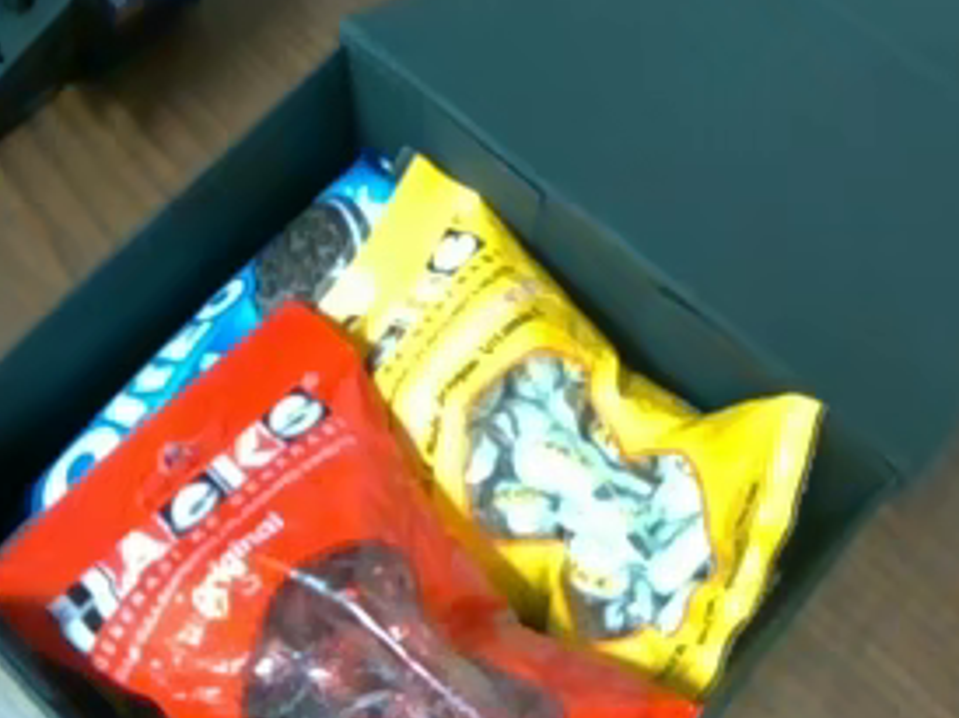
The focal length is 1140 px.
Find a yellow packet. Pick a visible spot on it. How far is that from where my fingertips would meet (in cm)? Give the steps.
Where the fingertips would meet: pixel (438, 685), depth ~ 9.5 cm
Yellow packet: pixel (628, 495), depth ~ 30.6 cm
Forward = object depth - fingertip depth = 30.6 - 9.5 = 21.1 cm
Right of the fingertips ~ 5.1 cm
Down from the fingertips ~ 2.6 cm
Straight-line distance = sqrt(forward**2 + right**2 + down**2) = sqrt(21.1**2 + 5.1**2 + 2.6**2) = 21.9 cm
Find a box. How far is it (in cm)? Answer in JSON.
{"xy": [775, 85], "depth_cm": 37.5}
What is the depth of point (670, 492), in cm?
29.8
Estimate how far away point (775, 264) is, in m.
0.31
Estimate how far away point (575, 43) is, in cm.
36.0
